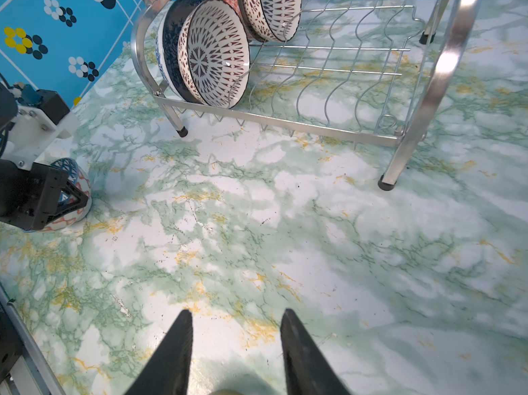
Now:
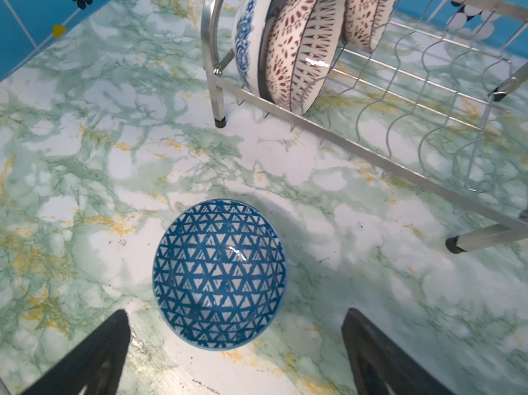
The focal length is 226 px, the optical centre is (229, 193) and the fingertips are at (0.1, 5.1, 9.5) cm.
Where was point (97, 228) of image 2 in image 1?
[98, 232]
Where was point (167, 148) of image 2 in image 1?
[145, 162]
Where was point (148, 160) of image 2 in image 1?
[132, 174]
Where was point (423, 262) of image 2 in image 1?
[356, 204]
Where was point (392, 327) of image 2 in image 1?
[327, 266]
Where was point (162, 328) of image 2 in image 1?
[141, 296]
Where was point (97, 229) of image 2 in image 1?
[98, 233]
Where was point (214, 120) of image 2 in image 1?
[177, 132]
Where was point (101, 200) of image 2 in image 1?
[101, 211]
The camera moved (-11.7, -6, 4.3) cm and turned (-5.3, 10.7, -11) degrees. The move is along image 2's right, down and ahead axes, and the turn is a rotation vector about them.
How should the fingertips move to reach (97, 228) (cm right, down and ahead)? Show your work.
In image 1: (98, 232)
Lens distortion: small
Corrected for the turn = (98, 232) rotated by (5.3, -10.7, 11) degrees = (31, 181)
Parallax in x = 31 - 97 = -66 px
Pixels from centre = 31 - 229 = -198 px
Depth = (focal length * move right - pixels from centre * move ahead) / parallax = (226 * (-11.7) - (-198) * 4.3) / (-66) = (-2644.2 - (-851.4)) / (-66) = -1792.8 / (-66) = 27.2 cm
Right of the camera: about -16.0 cm
Down from the camera: about 4.0 cm
From the fingertips = (right, down, depth) - fingertips = (-16.0, 4.0, 27.2) - (0.1, 5.1, 9.5) = (-16.1, -1.1, 17.7) cm
Between the fingers? no
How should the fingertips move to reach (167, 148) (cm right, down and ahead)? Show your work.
In image 1: (145, 162)
Lens distortion: small
Corrected for the turn = (145, 162) rotated by (5.3, -10.7, 11) degrees = (101, 115)
Parallax in x = 101 - 167 = -66 px
Pixels from centre = 101 - 229 = -128 px
Depth = (focal length * move right - pixels from centre * move ahead) / parallax = (226 * (-11.7) - (-128) * 4.3) / (-66) = (-2644.2 - (-550.4)) / (-66) = -2093.8 / (-66) = 31.7 cm
Right of the camera: about -8.7 cm
Down from the camera: about -6.0 cm
From the fingertips = (right, down, depth) - fingertips = (-8.7, -6.0, 31.7) - (0.1, 5.1, 9.5) = (-8.8, -11.1, 22.2) cm
Between the fingers? no
